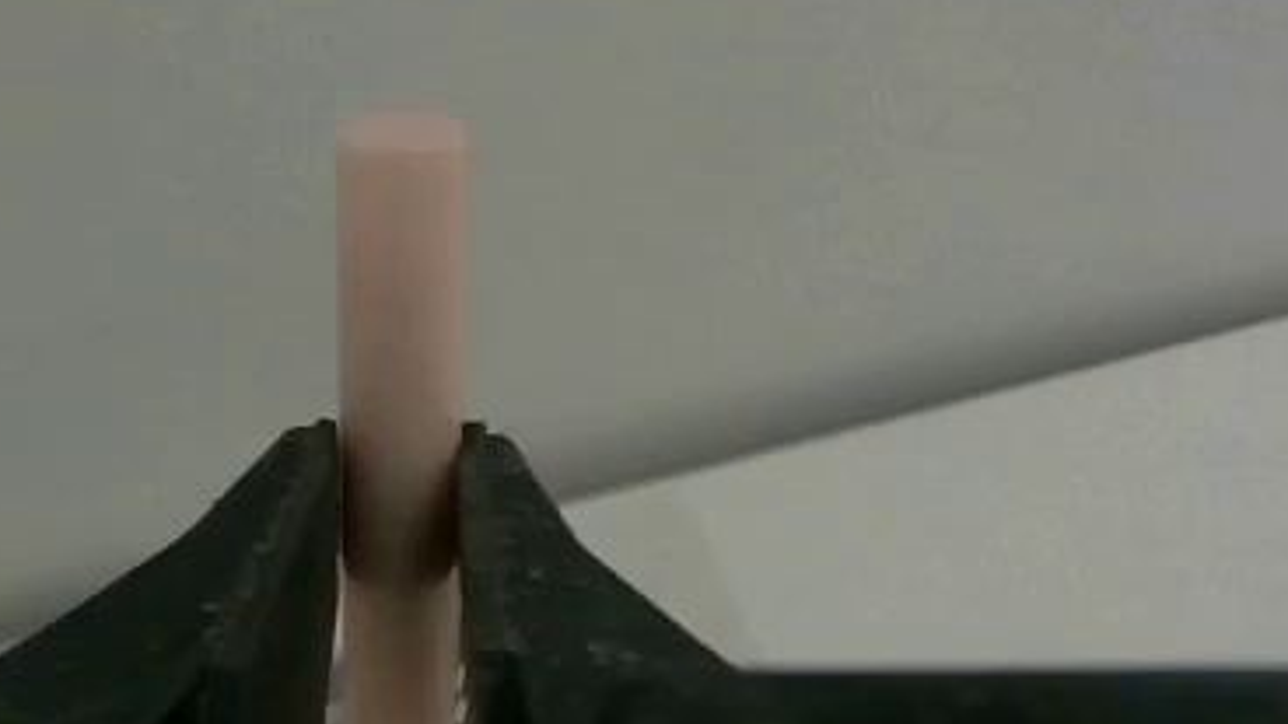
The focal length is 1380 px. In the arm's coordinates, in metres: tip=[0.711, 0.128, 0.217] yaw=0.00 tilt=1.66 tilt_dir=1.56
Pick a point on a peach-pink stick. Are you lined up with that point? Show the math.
Peach-pink stick: pixel (414, 634)
Where the gripper would land, going straight down: (399, 459)
Offset right in the picture ≈ 0.001 m
Offset up in the picture ≈ -0.017 m
Picture right, in the arm's axes = (cos(yaw), sin(yaw)) = (cos(0.00), sin(0.00)) = (1.000, 0.000)
Picture up, in the arm's axes = (-sin(yaw), cos(yaw)) = (0.000, 1.000)
Move = offset right × picture right + offset up × picture up = 0.001 × (1.000, 0.000) + (-0.017) × (0.000, 1.000) = (0.001, -0.017) m
Goal = tip + move = (0.711, 0.128) + (0.001, -0.017) = (0.712, 0.111) m
Length of the move = √(0.001² + (-0.017)²) = 0.017 m
Lined up (within 0.02 m)? 0.017 < 0.02, so yes
